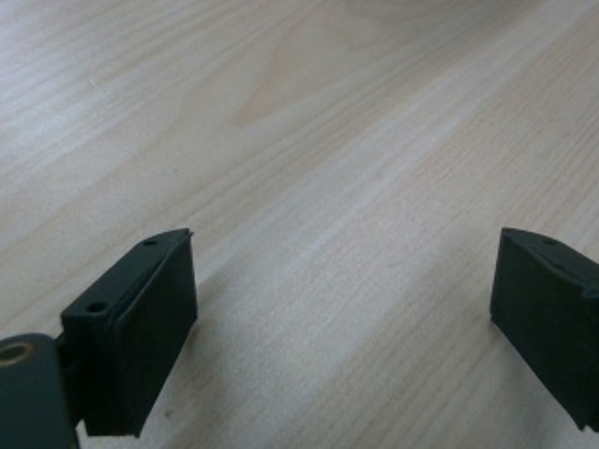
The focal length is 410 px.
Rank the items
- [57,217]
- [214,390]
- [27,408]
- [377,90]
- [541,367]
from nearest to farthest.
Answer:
[27,408] → [541,367] → [214,390] → [57,217] → [377,90]

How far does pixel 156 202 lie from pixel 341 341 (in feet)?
0.23

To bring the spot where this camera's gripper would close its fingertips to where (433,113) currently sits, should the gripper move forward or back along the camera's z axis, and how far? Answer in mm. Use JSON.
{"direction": "forward", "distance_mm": 29}

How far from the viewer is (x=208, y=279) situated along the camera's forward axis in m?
0.11

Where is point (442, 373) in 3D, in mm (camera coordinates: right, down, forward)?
(36, 37, 99)

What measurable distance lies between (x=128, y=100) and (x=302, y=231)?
8.2cm

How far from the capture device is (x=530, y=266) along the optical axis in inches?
3.04

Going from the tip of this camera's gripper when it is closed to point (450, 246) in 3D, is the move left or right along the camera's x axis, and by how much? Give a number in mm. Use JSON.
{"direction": "right", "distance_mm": 30}

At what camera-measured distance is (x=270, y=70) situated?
15.3 cm

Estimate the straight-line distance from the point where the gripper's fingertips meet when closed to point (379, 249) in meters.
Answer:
0.01

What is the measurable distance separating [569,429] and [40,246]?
0.15 meters

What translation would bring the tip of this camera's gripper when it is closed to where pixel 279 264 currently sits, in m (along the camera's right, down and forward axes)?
(-0.019, 0.004, 0.001)

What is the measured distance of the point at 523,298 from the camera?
3.15 inches

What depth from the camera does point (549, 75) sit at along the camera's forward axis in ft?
0.50

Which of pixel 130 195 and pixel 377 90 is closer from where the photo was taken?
pixel 130 195

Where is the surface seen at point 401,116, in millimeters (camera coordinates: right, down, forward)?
(36, -38, 141)

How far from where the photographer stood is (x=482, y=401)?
96mm

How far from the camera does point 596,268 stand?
7.0cm

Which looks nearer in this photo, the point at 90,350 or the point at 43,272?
the point at 90,350

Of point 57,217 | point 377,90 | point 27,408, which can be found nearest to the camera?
point 27,408

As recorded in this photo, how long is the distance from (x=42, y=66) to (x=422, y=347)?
6.51 inches

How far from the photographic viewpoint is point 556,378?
72 mm

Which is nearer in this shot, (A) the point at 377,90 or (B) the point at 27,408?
(B) the point at 27,408

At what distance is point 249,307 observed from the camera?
0.11m

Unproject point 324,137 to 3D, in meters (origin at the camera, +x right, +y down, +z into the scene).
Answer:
(0.009, -0.029, 0.137)

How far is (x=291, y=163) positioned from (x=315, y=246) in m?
0.03

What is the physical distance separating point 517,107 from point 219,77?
109 millimetres
